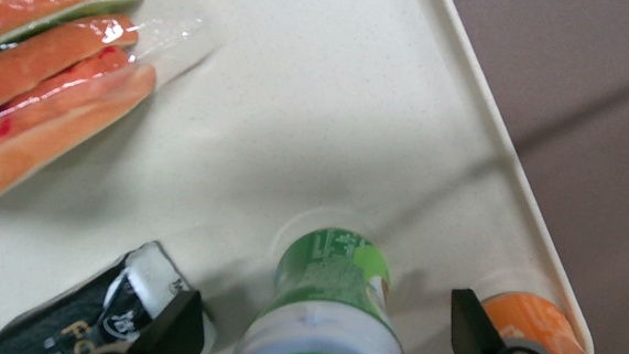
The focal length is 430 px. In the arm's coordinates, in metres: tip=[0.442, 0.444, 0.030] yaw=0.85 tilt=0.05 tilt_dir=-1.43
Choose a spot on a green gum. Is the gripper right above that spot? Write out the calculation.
Green gum: at (331, 312)
Where the gripper would land: (330, 294)
Offset right in the image ≈ 0.005 m
Offset up in the image ≈ 0.016 m (measured parallel to the ground, though from here the point appears below the landing spot)
Image right, in the arm's axes = (cos(yaw), sin(yaw)) = (cos(0.85), sin(0.85)) = (0.660, 0.751)
Image up, in the arm's axes = (-sin(yaw), cos(yaw)) = (-0.751, 0.660)
Move = offset right × image right + offset up × image up = 0.005 × (0.660, 0.751) + 0.016 × (-0.751, 0.660) = (-0.009, 0.014) m
Target = tip + move = (0.442, 0.444) + (-0.009, 0.014) = (0.433, 0.458) m
Distance to move = √((-0.009)² + 0.014²) = 0.017 m
Lined up (within 0.02 m)? 0.017 < 0.02, so yes
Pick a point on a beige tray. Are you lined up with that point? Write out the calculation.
Beige tray: at (331, 83)
Where the gripper would land: (330, 294)
Offset right in the image ≈ -0.001 m
Offset up in the image ≈ 0.075 m
Image right, in the arm's axes = (cos(yaw), sin(yaw)) = (cos(0.85), sin(0.85)) = (0.660, 0.751)
Image up, in the arm's axes = (-sin(yaw), cos(yaw)) = (-0.751, 0.660)
Move = offset right × image right + offset up × image up = -0.001 × (0.660, 0.751) + 0.075 × (-0.751, 0.660) = (-0.057, 0.049) m
Target = tip + move = (0.442, 0.444) + (-0.057, 0.049) = (0.385, 0.493) m
Distance to move = √((-0.057)² + 0.049²) = 0.075 m
Lined up (within 0.02 m)? 0.075 ≥ 0.02, so no
